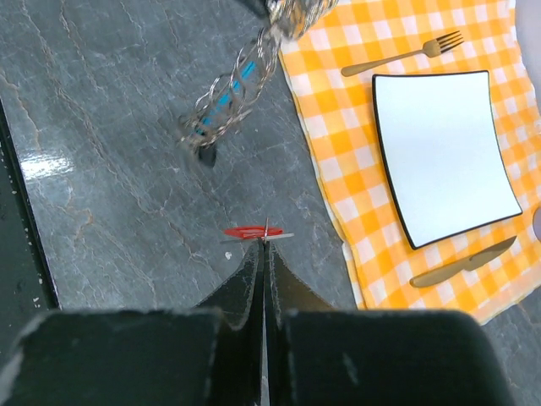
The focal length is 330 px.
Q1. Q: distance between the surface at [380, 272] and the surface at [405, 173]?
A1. 12.4 cm

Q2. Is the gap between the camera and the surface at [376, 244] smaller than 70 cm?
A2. Yep

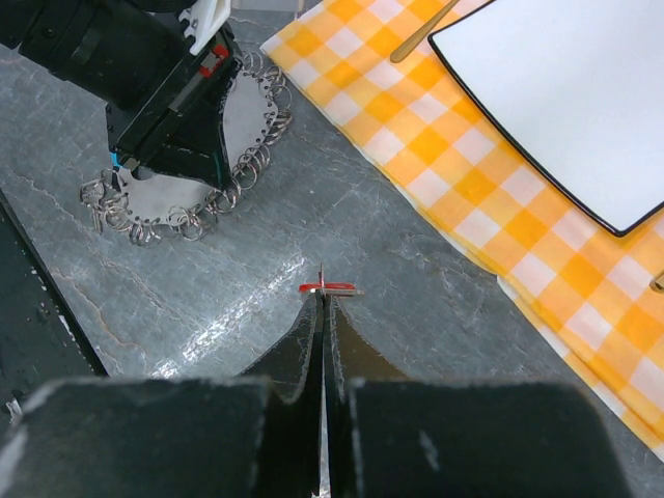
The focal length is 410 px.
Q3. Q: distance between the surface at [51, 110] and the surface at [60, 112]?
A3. 1.1 cm

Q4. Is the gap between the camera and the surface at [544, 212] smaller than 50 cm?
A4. Yep

